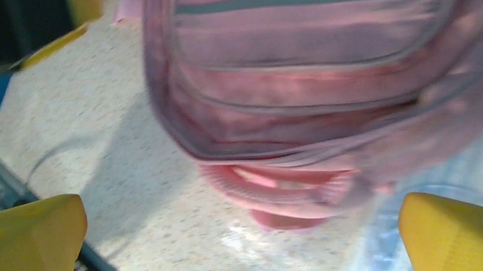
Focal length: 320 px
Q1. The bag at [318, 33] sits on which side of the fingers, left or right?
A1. right

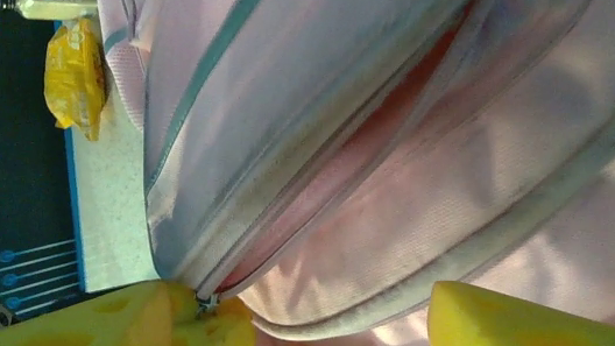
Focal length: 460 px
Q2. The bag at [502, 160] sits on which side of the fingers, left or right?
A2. right

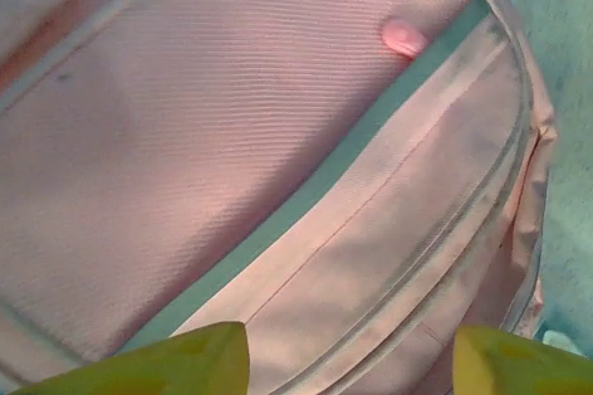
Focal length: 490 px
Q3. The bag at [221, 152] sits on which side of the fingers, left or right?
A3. left

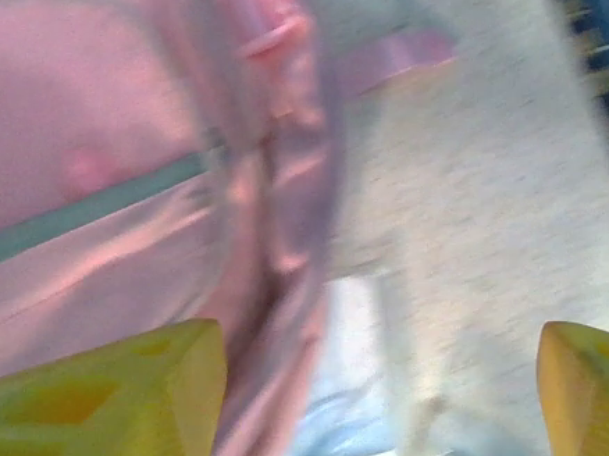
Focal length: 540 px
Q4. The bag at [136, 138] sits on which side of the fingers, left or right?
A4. left

